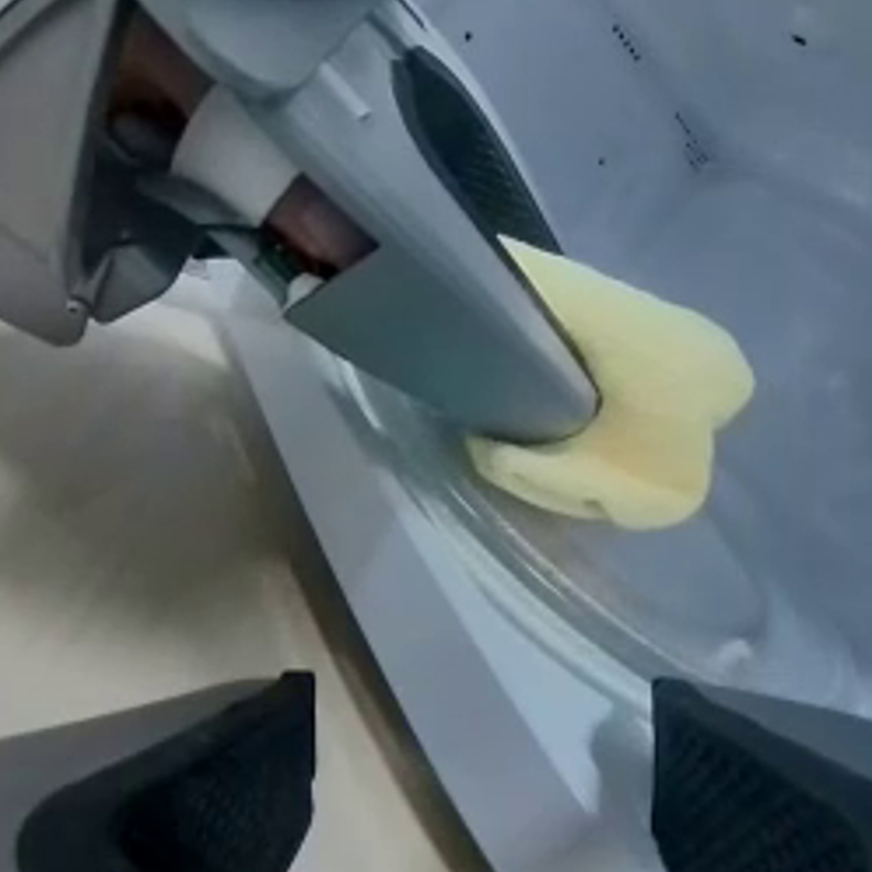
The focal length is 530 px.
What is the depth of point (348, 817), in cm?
9.8
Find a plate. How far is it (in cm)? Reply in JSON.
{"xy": [758, 544], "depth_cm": 25.1}
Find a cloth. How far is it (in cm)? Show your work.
Pixel: (625, 418)
Edges: (547, 513), (640, 290)
Apparent size = √((640 − 547)² + (513 − 290)²) = 242 px
Physical size ≈ 6.6 cm
Depth = focal length × physical size / apparent size = 530 × 6.6 / 242 = 14.5 cm
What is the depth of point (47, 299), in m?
0.116
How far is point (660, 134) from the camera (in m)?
0.297
